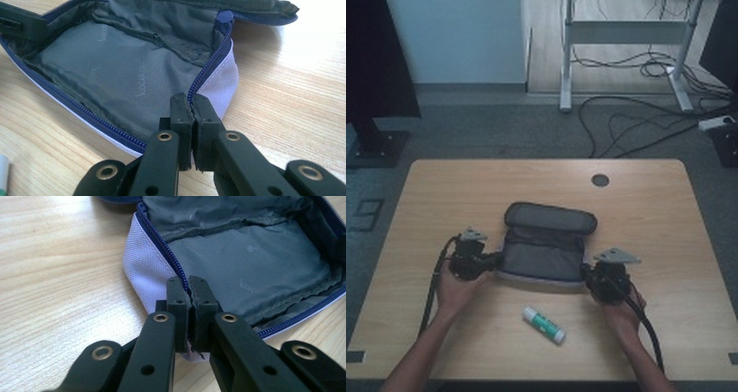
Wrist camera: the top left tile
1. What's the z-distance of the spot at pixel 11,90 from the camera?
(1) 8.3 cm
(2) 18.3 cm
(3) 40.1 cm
2
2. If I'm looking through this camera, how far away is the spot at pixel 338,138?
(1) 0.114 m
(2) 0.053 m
1
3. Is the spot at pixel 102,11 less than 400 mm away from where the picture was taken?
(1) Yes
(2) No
1
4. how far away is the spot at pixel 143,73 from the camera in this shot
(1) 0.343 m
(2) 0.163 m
2
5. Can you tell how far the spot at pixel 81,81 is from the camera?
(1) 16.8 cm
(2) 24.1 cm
1
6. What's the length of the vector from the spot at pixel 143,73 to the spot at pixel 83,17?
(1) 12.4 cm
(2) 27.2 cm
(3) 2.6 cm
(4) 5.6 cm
1
